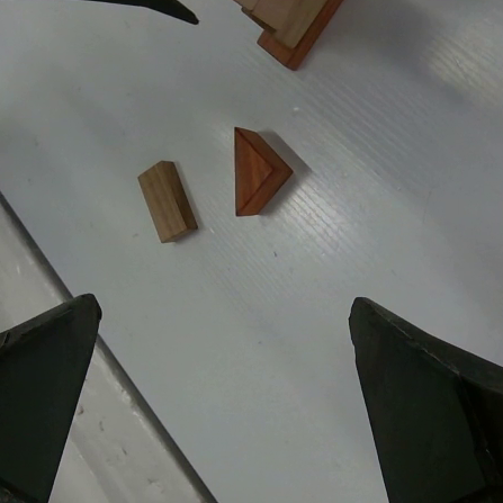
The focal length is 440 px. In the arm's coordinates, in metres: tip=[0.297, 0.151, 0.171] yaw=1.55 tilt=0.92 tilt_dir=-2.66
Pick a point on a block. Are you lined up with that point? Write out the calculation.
Block: at (165, 197)
Where the gripper would land, going straight down: (365, 257)
Error right in the image ≈ -0.155 m
Error up in the image ≈ 0.039 m
Image right, in the arm's axes = (cos(yaw), sin(yaw)) = (cos(1.55), sin(1.55)) = (0.021, 1.000)
Image up, in the arm's axes = (-sin(yaw), cos(yaw)) = (-1.000, 0.021)
Move = error right * image right + error up * image up = -0.155 * (0.021, 1.000) + 0.039 * (-1.000, 0.021) = (-0.042, -0.154) m
Target = tip + move = (0.297, 0.151) + (-0.042, -0.154) = (0.255, -0.003) m
Distance to move = sqrt((-0.042)^2 + (-0.154)^2) = 0.160 m
Lined up (within 0.02 m)? 0.160 >= 0.02, so no
